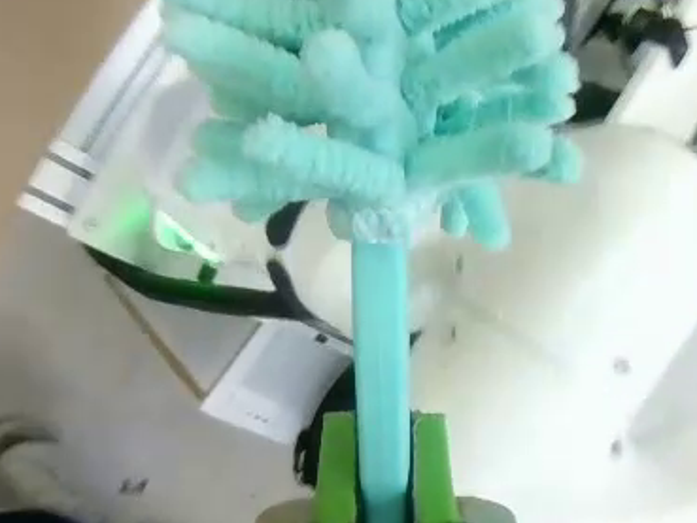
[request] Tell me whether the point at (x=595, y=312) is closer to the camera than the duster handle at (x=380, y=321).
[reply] No
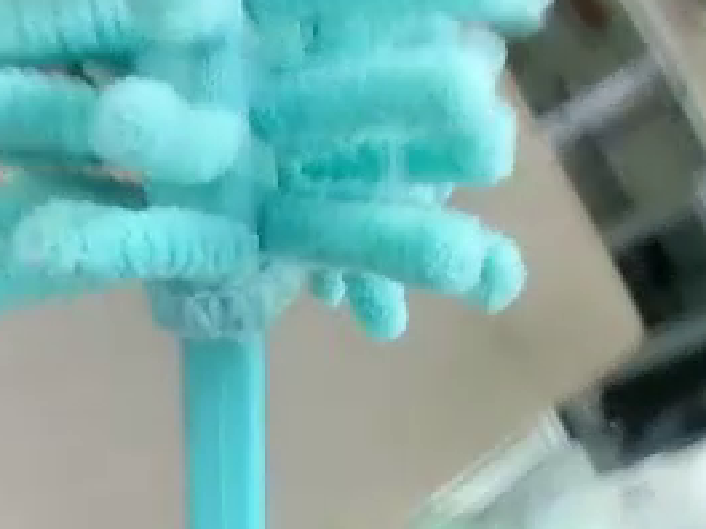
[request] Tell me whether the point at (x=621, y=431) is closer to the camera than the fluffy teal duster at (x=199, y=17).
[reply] No
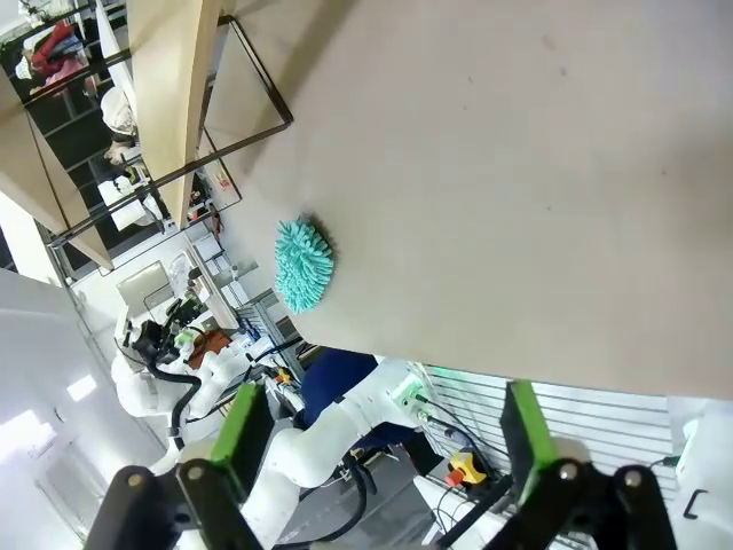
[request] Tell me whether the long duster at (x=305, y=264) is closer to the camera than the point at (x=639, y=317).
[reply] No
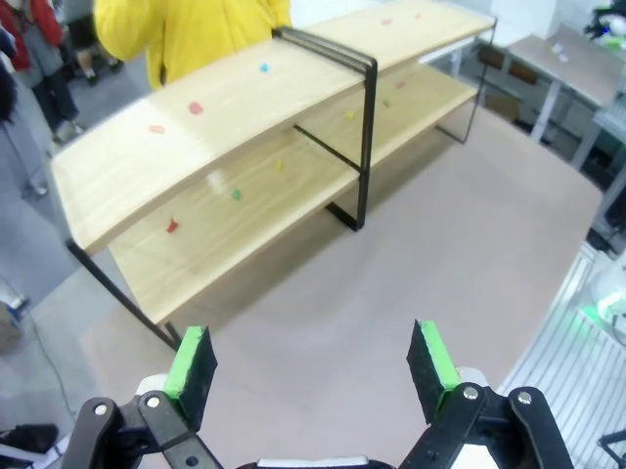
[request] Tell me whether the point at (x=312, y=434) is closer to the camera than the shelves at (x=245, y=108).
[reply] No
